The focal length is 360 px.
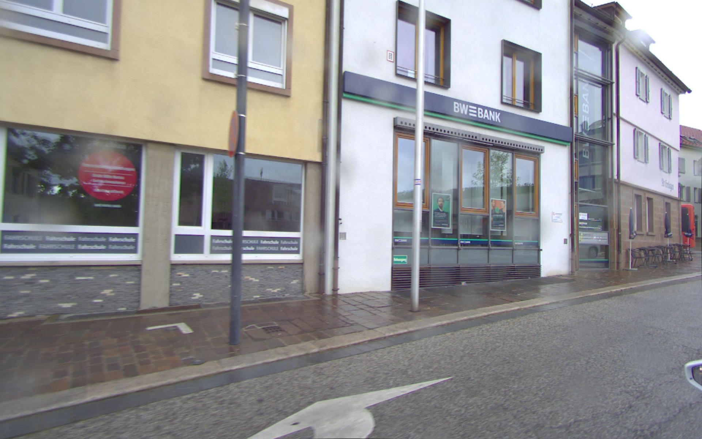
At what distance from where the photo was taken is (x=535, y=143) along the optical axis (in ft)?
35.2

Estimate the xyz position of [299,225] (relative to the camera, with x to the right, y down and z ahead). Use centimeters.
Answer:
(-120, 7, 800)

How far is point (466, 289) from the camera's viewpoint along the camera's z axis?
27.0 ft

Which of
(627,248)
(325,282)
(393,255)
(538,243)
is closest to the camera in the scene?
(325,282)

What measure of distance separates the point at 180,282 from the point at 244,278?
1.19m

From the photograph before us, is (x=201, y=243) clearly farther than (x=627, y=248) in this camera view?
No

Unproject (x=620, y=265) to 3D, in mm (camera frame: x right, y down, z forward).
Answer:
(9800, 1537, 13206)

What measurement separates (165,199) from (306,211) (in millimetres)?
2759

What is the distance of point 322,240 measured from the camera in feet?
26.2

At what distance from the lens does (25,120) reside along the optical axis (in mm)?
5678

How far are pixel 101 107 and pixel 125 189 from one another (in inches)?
54.0

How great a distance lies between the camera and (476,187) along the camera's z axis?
10.4 metres

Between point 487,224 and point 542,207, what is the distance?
225cm

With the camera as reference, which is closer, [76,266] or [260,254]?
[76,266]

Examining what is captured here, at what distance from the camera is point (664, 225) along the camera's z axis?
1763 cm

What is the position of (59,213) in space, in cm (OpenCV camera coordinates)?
(-897, -27, 1099)

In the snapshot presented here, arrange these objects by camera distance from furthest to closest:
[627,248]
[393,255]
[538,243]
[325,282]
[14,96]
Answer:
[627,248]
[538,243]
[393,255]
[325,282]
[14,96]

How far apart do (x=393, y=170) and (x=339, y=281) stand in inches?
111

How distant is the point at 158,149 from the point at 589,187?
14.7 meters

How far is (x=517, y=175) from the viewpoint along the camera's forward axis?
11390 mm

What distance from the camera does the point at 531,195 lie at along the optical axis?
35.9 ft

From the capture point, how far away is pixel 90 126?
6050mm
